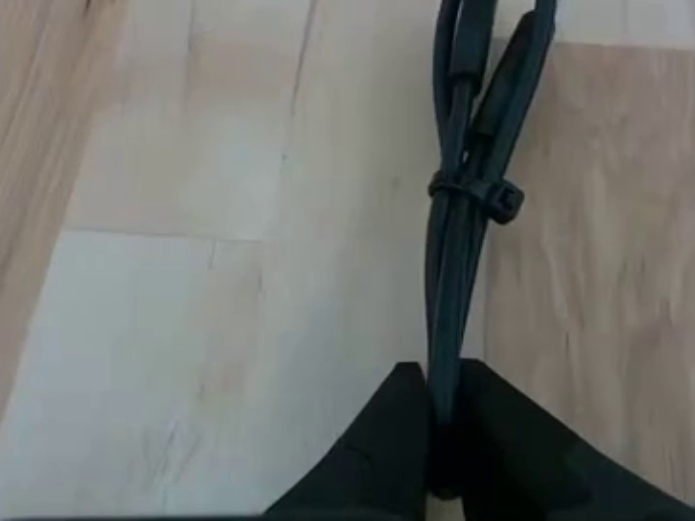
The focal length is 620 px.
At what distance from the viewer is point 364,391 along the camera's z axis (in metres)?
0.113

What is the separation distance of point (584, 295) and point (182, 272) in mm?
79

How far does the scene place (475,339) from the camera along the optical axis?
116mm

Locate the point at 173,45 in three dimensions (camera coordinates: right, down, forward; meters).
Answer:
(-0.041, -0.051, 0.149)

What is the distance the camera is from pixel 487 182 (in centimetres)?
11.1

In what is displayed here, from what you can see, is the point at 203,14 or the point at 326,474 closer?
the point at 326,474

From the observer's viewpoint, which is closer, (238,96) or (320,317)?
(320,317)

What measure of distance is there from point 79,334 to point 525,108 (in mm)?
97

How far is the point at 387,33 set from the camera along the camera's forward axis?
147mm

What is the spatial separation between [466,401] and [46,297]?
8.6 cm

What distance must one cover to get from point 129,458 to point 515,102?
0.097 m

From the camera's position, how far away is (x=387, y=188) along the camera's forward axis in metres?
0.130

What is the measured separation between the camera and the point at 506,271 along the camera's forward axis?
0.121m

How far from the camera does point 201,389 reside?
4.55 inches

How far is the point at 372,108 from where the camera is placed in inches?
5.45

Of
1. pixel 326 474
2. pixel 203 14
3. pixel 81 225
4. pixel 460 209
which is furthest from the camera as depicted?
pixel 203 14

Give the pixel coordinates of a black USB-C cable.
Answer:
[471,161]

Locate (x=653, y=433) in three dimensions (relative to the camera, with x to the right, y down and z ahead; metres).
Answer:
(0.055, 0.031, 0.107)
